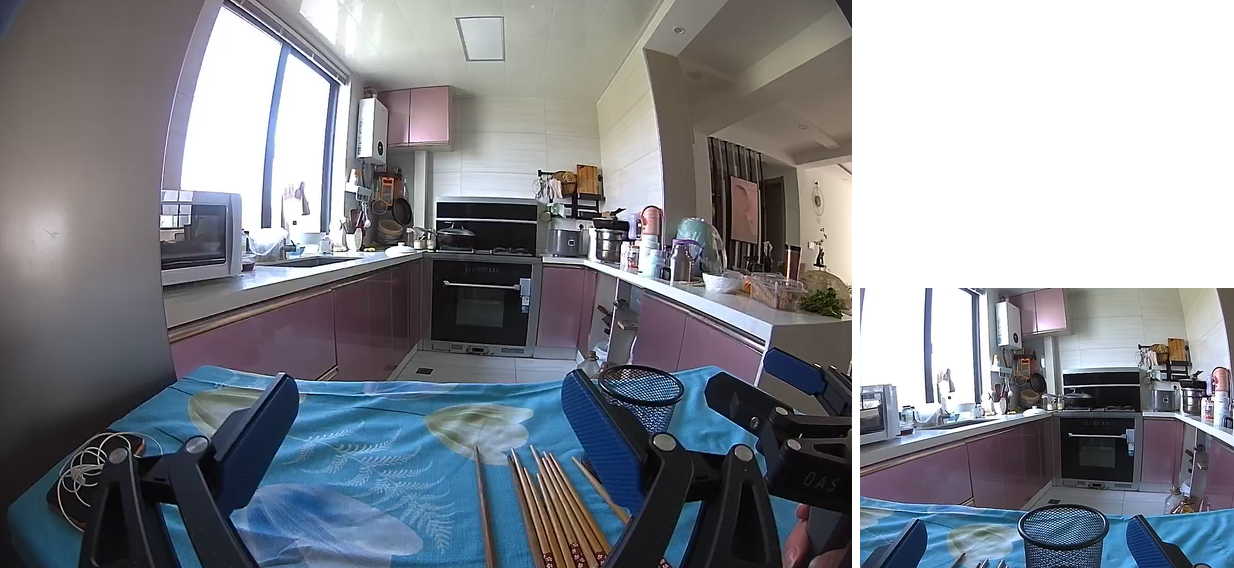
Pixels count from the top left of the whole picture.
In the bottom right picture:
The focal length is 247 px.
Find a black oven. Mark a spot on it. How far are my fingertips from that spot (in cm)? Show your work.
Where the fingertips would meet: pixel (1027, 520), depth ≈ 12.9 cm
Black oven: pixel (1097, 449), depth ≈ 238.7 cm
Ahead = object depth − fingertip depth = 238.7 − 12.9 = 225.8 cm
Right of the fingertips ≈ 72.6 cm
Down from the fingertips ≈ -6.3 cm
Distance = √(ahead² + right² + down²) = √(225.8² + 72.6² + (-6.3)²) = 237.3 cm
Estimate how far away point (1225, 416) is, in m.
1.041
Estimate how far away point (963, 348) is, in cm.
229.4
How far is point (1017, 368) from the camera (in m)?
2.851
